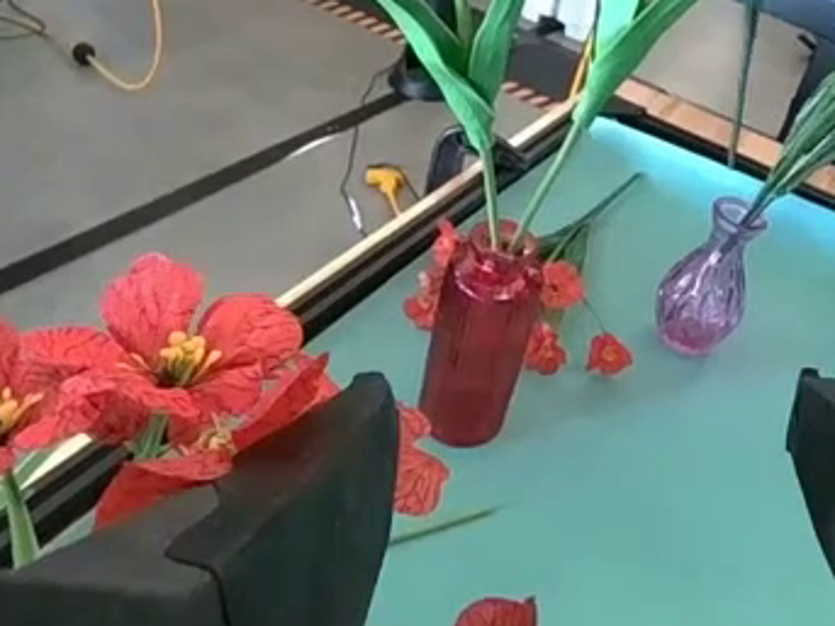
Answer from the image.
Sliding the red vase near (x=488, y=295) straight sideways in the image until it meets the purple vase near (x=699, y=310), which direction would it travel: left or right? right
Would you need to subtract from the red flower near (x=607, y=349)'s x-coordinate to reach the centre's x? yes
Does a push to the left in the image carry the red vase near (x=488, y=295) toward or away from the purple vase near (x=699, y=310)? away from
